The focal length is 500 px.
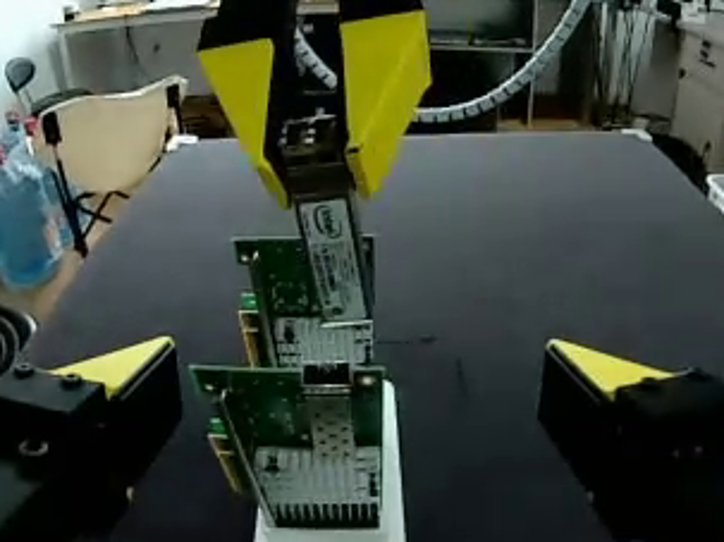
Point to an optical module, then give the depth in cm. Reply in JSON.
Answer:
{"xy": [314, 154], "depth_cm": 12.2}

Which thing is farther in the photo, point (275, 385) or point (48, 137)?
point (48, 137)

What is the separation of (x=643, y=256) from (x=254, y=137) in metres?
0.424

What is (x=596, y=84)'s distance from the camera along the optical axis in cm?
243.5

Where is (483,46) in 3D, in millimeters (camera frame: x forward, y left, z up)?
(2381, -648, 1152)

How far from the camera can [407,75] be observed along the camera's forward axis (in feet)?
0.430

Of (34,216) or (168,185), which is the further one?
(34,216)

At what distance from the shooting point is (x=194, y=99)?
2.986m

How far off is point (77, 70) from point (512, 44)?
98.22 inches

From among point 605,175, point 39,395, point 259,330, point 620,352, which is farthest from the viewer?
point 605,175

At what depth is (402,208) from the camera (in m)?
0.517

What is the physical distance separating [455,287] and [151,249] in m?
0.290

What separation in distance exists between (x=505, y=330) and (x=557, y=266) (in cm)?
9.9

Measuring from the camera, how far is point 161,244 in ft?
1.555

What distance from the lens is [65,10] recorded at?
7.059 ft

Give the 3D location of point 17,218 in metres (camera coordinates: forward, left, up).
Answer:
(1.446, 1.189, 0.120)

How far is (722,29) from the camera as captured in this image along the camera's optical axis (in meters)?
1.494

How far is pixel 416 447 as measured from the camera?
30.0cm
